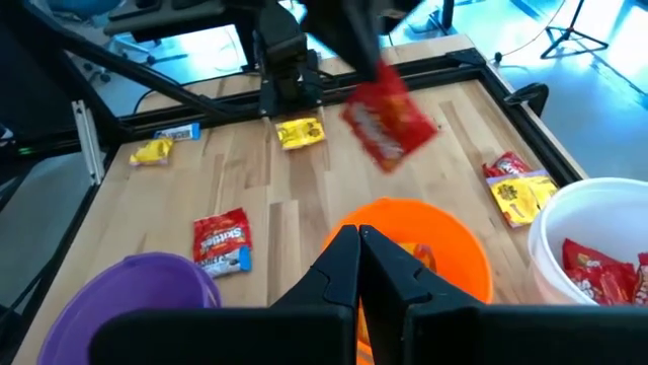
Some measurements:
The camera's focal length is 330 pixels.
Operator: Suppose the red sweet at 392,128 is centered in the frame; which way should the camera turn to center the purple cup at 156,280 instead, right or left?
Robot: Left.
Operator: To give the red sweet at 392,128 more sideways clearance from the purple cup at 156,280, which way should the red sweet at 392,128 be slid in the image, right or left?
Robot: Right.
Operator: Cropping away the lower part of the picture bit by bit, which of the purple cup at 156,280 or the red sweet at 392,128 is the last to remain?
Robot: The red sweet.
